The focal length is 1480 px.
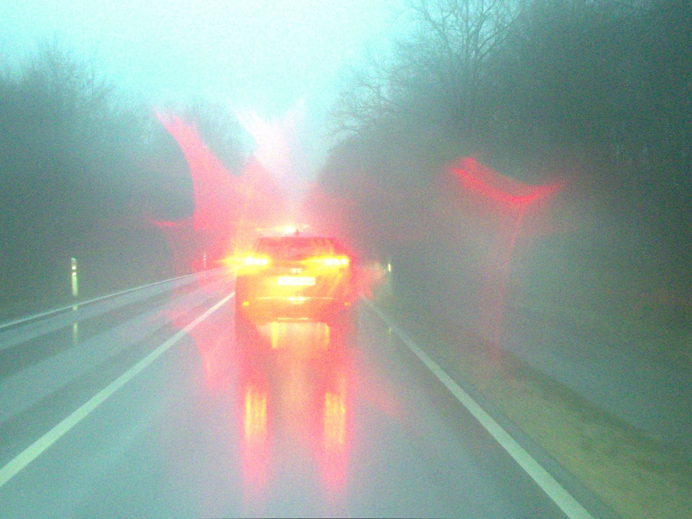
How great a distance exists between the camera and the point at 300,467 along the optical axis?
778 inches

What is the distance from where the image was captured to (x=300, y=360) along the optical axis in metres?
19.9

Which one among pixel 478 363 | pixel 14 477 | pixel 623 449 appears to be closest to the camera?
pixel 14 477

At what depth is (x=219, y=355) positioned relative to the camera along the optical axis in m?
19.8

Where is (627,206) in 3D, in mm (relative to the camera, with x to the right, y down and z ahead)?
(8426, -1577, 44528)

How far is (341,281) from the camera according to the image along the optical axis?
19.9 m

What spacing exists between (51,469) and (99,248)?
2880 centimetres

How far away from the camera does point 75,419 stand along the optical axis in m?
11.4

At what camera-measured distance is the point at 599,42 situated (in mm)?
33496

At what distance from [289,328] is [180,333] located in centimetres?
149

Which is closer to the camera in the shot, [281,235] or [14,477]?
[14,477]

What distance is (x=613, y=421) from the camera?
505 inches

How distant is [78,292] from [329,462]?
1971 centimetres

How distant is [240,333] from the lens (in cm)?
1984

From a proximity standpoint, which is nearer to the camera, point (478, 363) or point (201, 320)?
point (478, 363)

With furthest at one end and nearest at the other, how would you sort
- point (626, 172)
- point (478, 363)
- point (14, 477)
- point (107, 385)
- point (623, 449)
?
point (626, 172), point (478, 363), point (107, 385), point (623, 449), point (14, 477)

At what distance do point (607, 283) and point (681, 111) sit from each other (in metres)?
9.37

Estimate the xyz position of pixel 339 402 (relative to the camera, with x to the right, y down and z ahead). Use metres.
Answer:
(-0.08, 1.90, 19.89)

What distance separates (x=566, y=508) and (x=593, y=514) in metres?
0.34

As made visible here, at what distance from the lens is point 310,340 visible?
65.1 ft

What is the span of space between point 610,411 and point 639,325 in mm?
14091

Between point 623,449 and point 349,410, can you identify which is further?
point 349,410

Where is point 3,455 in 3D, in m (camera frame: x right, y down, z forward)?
(-2.12, 1.20, 9.11)
